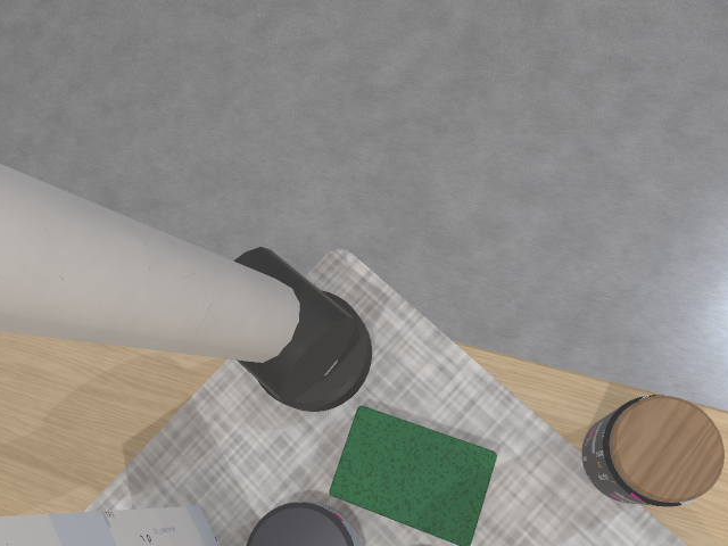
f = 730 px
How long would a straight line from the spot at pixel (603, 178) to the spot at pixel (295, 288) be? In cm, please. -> 112.8 centimetres.
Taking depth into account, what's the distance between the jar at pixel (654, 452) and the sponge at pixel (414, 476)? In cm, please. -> 18.1 centimetres.
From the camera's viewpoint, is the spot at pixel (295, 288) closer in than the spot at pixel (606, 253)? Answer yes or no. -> Yes.
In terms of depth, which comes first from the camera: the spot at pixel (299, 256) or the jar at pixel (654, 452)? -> The jar at pixel (654, 452).
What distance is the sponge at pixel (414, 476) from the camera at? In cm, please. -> 53.5 centimetres.
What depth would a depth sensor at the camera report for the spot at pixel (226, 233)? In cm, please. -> 155.6 centimetres.
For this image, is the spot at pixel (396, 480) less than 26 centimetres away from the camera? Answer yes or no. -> No.
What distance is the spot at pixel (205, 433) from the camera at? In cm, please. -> 59.8 centimetres.
